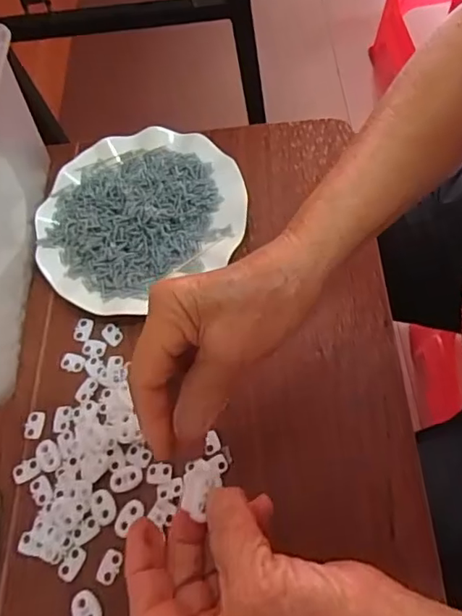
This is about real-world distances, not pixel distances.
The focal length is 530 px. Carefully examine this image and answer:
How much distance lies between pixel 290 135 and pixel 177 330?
32.0 centimetres

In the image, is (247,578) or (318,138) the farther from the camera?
(318,138)

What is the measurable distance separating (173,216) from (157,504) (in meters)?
0.22

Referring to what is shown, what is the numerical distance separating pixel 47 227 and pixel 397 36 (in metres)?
1.08

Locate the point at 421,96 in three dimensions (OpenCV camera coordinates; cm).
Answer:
(11.0, -12.3, 28.3)

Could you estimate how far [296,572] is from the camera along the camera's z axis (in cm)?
24.2

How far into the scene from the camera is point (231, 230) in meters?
0.46

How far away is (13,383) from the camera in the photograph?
46.6 cm

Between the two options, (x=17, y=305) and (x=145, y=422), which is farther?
(x=17, y=305)

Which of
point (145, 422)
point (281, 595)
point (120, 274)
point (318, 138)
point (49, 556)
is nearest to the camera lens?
point (281, 595)

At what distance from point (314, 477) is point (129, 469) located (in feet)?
0.44

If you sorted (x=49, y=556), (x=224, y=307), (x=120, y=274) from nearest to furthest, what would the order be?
1. (x=224, y=307)
2. (x=49, y=556)
3. (x=120, y=274)

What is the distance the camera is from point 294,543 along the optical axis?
389 millimetres

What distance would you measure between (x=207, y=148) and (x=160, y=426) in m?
0.29

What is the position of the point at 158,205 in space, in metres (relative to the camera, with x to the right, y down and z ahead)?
(-0.063, -0.094, 0.470)

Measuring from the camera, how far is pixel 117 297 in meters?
0.46

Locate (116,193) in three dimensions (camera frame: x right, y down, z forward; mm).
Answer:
(-103, -108, 485)

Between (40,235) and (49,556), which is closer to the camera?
(49,556)

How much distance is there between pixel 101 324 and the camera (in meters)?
0.47

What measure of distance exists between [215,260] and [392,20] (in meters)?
1.01

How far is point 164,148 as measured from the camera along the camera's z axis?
505mm

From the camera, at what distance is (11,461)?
44.4 centimetres

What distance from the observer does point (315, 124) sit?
1.697 ft
